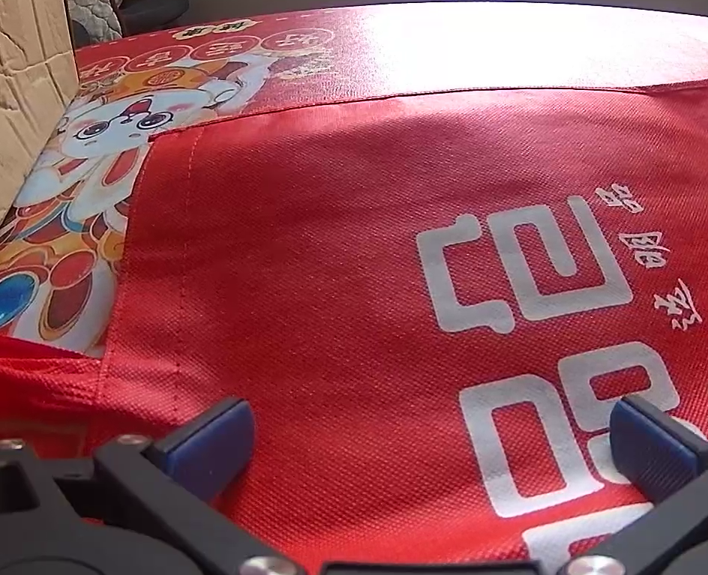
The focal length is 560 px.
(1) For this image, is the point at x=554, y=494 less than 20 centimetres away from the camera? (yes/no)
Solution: Yes.
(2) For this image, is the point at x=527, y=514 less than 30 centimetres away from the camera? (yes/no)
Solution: Yes.
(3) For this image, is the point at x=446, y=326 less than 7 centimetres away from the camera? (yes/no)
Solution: No.
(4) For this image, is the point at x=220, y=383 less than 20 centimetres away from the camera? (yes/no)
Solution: Yes.
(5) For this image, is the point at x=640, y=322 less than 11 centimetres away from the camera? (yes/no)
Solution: No.
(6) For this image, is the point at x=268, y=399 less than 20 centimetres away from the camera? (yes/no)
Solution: Yes.
